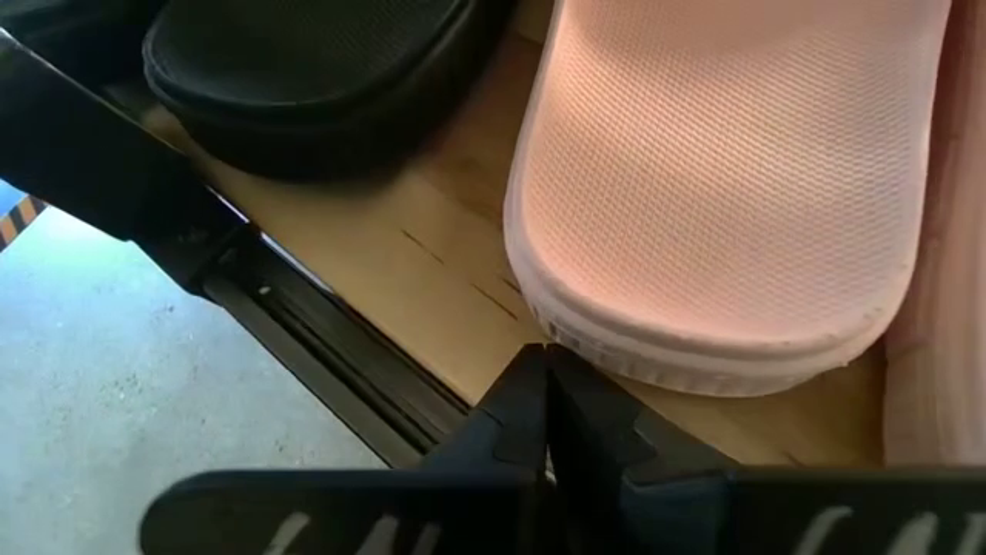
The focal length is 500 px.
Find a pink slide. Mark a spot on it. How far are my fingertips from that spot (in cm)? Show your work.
Where the fingertips would meet: pixel (552, 363), depth ~ 10.9 cm
Pink slide: pixel (724, 184), depth ~ 9.5 cm
Forward = object depth - fingertip depth = 9.5 - 10.9 = -1.4 cm
Right of the fingertips ~ 3.2 cm
Down from the fingertips ~ -3.6 cm
Distance = sqrt(forward**2 + right**2 + down**2) = sqrt((-1.4)**2 + 3.2**2 + (-3.6)**2) = 5.0 cm
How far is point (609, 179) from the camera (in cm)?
9.7
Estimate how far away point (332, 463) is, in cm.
97.4
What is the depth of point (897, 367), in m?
0.097
